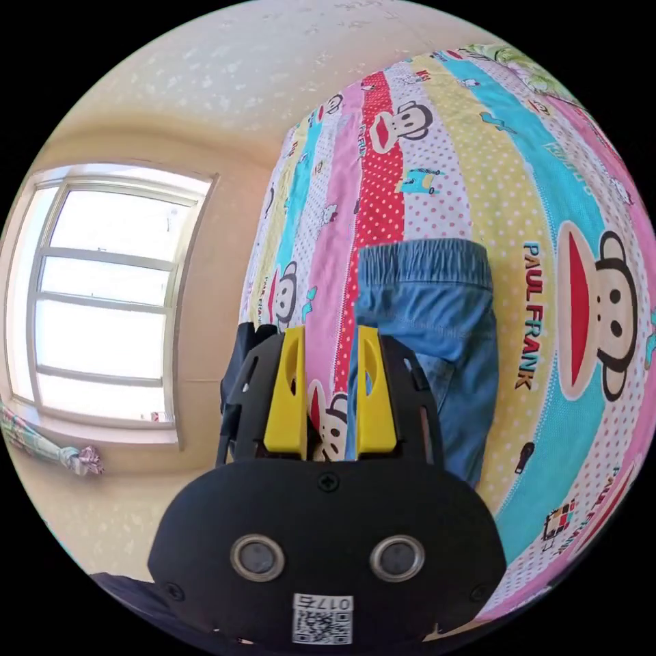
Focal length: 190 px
Query: In terms of distance to the camera, which is greater: the point at (298, 308) or the point at (333, 321)?
Result: the point at (298, 308)
Query: i need the depth for the point at (202, 374)
Give it in millimetres. Roughly is fine.
Result: 1113 millimeters
Query: Please tell me the depth of the point at (158, 336) as seen from the camera. Give it in millimetres. Roughly is fine.
Result: 1055 millimeters
Query: How far does the point at (388, 210) lie from the point of view of this shot, in millimetres? Roughly is fine.
Result: 306 millimeters
